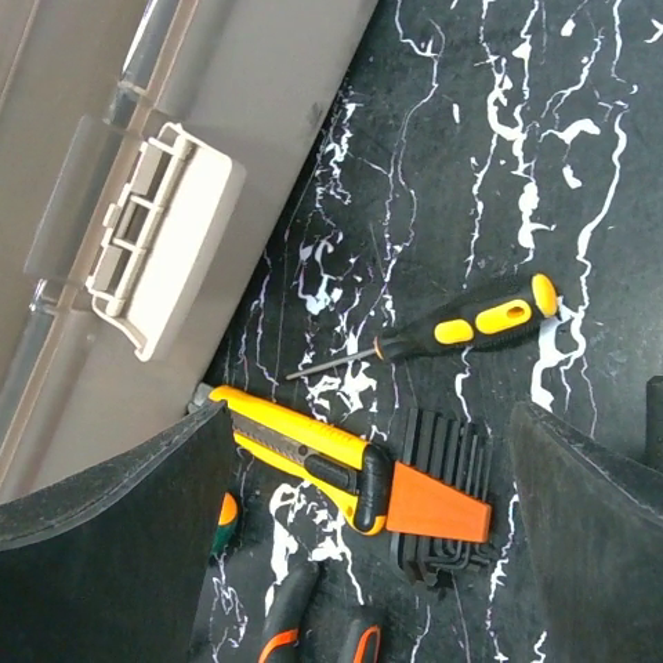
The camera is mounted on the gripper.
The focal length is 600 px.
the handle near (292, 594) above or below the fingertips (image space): Below
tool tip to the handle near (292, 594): 18.4 centimeters
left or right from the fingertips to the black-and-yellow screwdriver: Right
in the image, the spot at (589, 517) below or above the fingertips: Below
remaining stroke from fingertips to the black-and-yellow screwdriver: 7.8 centimeters
